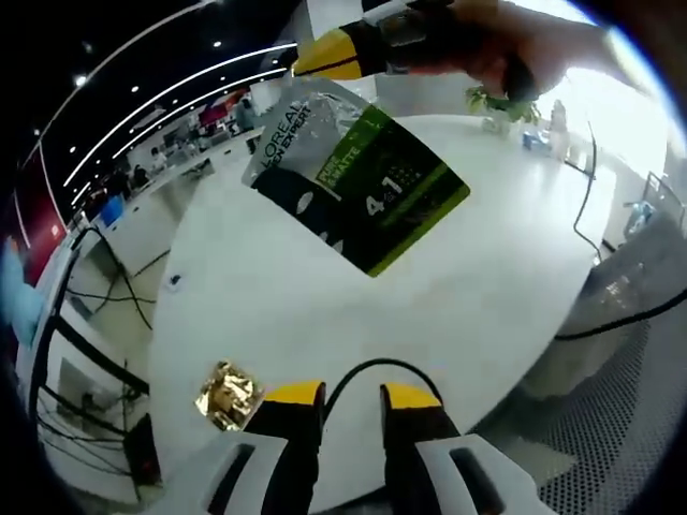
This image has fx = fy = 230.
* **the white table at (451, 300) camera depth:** 20.1 cm.
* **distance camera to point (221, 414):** 15.2 cm.
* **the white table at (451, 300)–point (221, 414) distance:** 23.9 cm.
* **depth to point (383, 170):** 15.2 cm.
